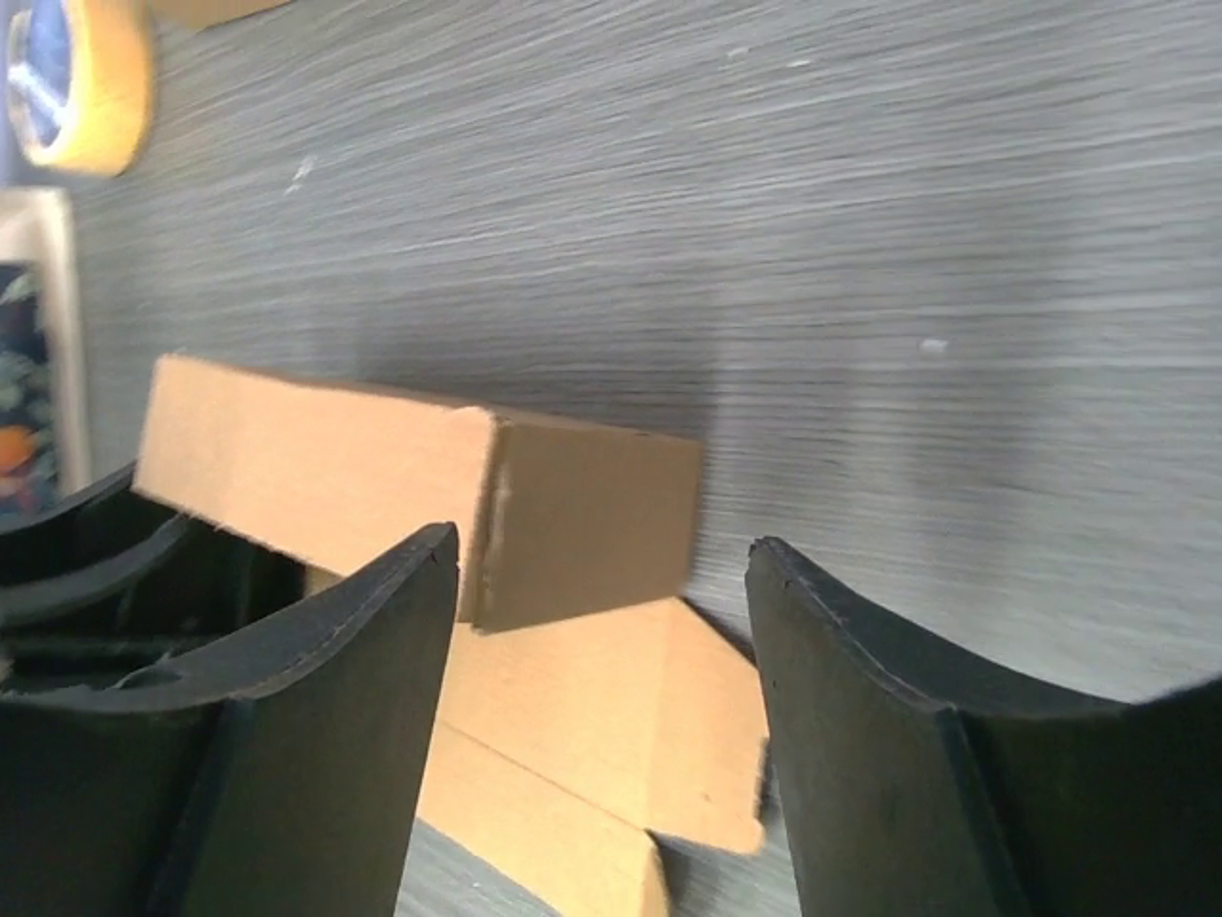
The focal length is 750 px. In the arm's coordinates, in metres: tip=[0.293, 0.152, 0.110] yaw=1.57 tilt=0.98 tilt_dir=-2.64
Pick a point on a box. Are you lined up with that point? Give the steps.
Box: pixel (575, 514)
Going straight down, the gripper lands at: (787, 503)
Offset right in the picture ≈ -0.031 m
Offset up in the picture ≈ 0.001 m
Picture right, in the arm's axes = (cos(yaw), sin(yaw)) = (cos(1.57), sin(1.57)) = (0.001, 1.000)
Picture up, in the arm's axes = (-sin(yaw), cos(yaw)) = (-1.000, 0.001)
Move = offset right × picture right + offset up × picture up = -0.031 × (0.001, 1.000) + 0.001 × (-1.000, 0.001) = (-0.001, -0.031) m
New position = tip + move = (0.293, 0.152) + (-0.001, -0.031) = (0.292, 0.121) m
Length of the move = √((-0.001)² + (-0.031)²) = 0.031 m
Lined up (within 0.02 m)? 0.031 ≥ 0.02, so no
